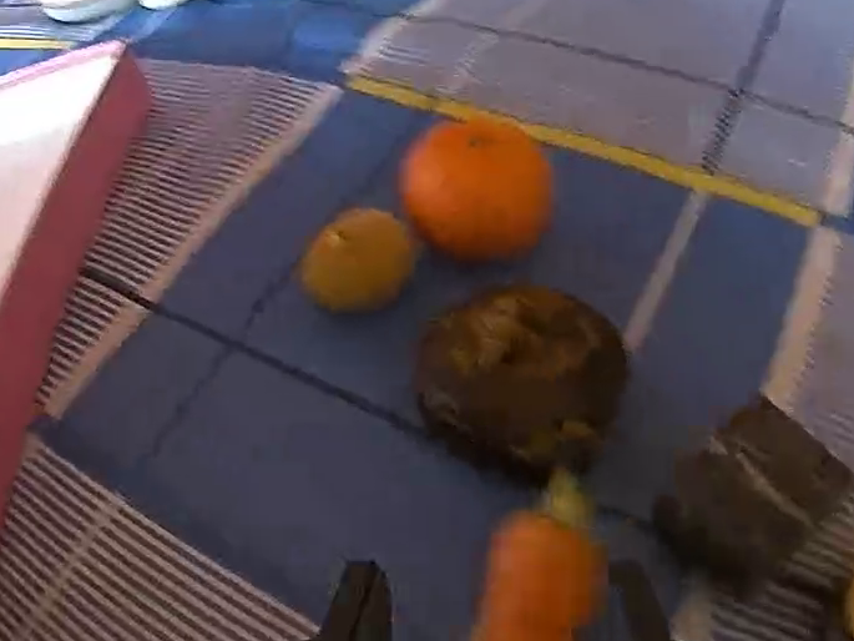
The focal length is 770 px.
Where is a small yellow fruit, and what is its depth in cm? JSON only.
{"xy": [359, 258], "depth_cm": 19.1}
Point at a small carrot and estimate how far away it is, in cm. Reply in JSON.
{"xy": [546, 563], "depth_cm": 14.7}
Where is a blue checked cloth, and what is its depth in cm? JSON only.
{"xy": [837, 185], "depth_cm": 21.7}
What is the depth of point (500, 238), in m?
0.195
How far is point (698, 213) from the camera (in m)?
0.215
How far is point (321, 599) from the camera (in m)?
0.160
